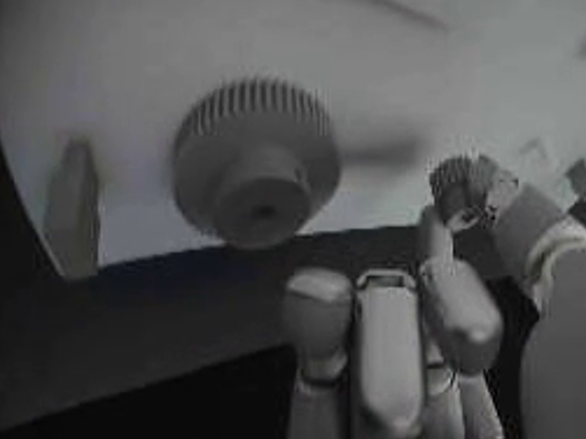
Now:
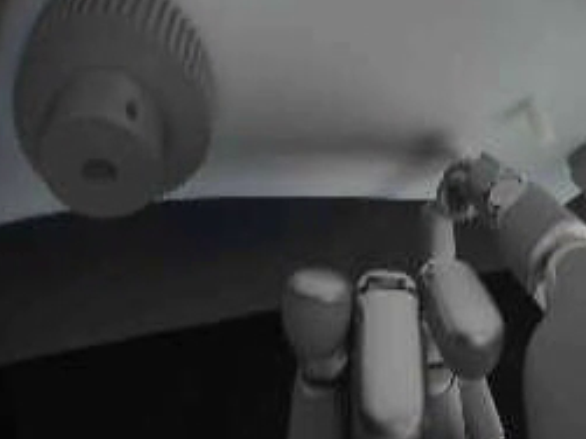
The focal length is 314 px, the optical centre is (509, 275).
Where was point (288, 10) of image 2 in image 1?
[386, 111]
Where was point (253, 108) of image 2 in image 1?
[352, 172]
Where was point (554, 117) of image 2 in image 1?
[554, 148]
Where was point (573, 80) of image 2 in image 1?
[566, 120]
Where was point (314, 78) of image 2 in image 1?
[396, 149]
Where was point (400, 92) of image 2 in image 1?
[450, 150]
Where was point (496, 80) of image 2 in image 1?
[513, 132]
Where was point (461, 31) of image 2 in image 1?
[491, 108]
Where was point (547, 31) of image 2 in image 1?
[546, 95]
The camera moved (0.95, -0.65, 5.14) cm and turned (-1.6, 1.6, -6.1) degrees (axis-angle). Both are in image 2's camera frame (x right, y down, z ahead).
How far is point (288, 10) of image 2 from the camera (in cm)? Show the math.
Same point in image 1: (386, 111)
Lens distortion: too large to triangulate
Depth by eye ≈ 5.4 cm
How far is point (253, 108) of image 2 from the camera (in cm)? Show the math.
Same point in image 1: (352, 172)
Lens distortion: too large to triangulate
Depth by eye ≈ 7.0 cm
